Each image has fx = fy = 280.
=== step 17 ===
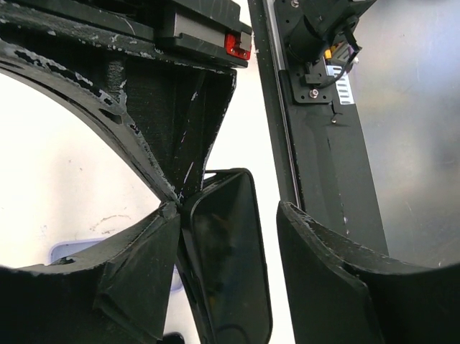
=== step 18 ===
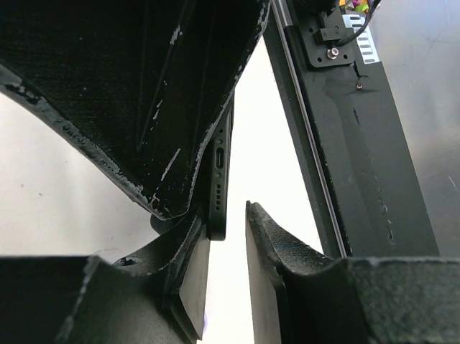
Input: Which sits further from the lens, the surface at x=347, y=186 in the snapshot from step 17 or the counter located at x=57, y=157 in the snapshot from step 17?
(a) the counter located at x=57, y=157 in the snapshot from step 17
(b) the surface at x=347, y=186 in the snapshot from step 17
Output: b
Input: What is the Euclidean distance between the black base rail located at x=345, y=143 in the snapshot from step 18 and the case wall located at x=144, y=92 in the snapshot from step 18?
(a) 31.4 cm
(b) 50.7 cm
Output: a
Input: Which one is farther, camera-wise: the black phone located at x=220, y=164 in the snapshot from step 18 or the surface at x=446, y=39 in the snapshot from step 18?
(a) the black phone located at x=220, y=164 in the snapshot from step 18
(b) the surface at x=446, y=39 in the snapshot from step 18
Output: b
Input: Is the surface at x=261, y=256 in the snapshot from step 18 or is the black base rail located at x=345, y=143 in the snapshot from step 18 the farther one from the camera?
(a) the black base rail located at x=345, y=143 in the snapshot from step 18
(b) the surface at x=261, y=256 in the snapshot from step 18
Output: a
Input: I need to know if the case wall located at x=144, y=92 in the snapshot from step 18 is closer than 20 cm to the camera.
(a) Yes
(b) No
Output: a
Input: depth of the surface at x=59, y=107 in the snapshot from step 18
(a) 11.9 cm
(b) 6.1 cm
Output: b
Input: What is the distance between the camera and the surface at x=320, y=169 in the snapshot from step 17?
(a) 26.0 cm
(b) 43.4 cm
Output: b
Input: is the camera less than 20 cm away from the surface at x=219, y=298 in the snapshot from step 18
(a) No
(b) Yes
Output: a
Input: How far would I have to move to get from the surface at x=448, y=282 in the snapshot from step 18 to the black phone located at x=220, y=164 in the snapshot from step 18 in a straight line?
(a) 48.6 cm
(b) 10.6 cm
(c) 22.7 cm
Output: b
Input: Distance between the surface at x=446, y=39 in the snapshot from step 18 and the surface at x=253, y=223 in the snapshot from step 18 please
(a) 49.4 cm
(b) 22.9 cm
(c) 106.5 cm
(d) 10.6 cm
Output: a
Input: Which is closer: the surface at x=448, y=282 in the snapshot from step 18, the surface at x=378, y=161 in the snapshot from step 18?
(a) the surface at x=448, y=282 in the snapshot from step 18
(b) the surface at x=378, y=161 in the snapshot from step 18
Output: a
